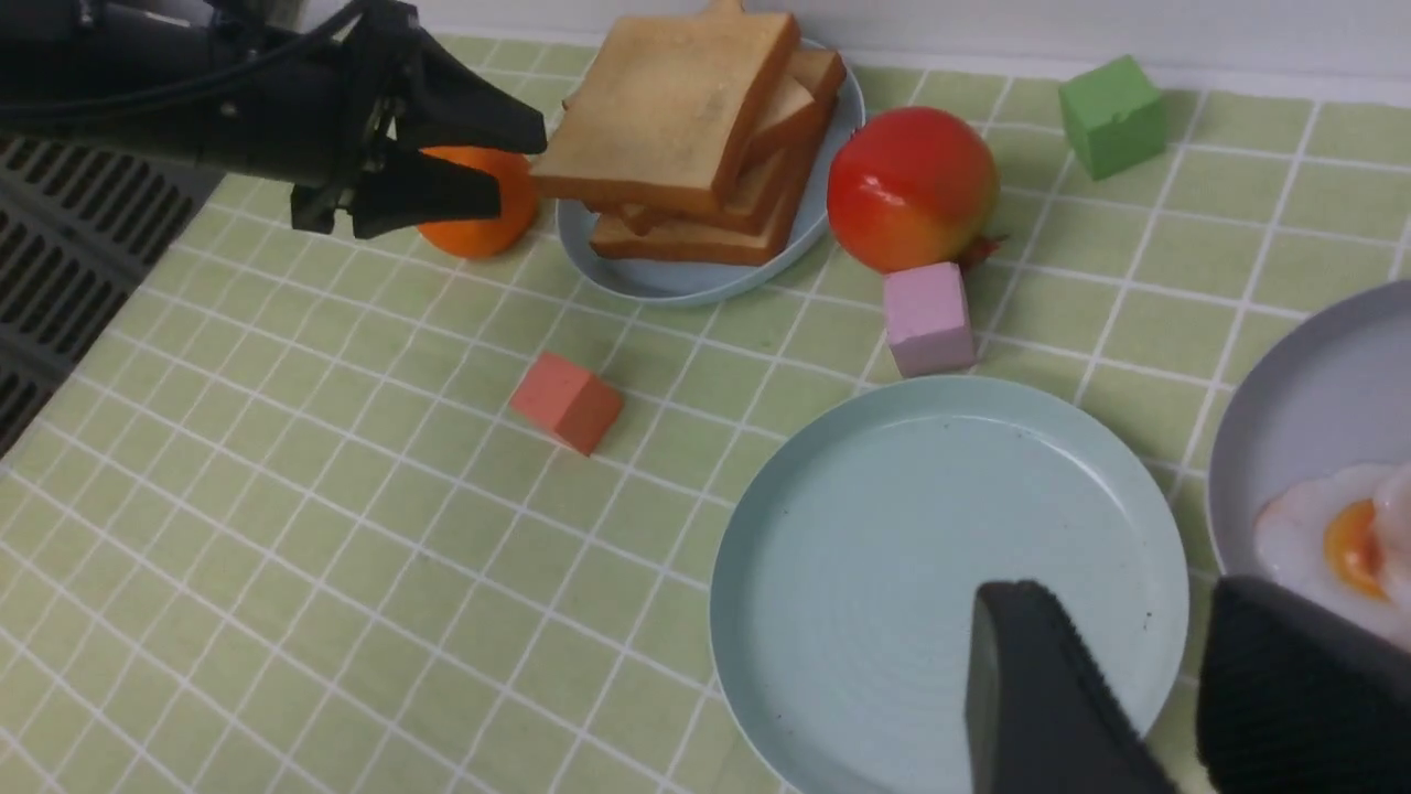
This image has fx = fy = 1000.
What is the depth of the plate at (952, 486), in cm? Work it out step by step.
Physical span ≈ 18.7 cm
Edge pixels: (716, 665), (1167, 504)
Span in the image = √((1167 - 716)² + (665 - 504)²) = 479 px
Distance = focal length · physical span / span in the image = 1000 · 18.7 / 479 = 39.0 cm
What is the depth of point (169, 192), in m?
0.969
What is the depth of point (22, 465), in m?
0.709
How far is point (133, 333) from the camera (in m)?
0.734
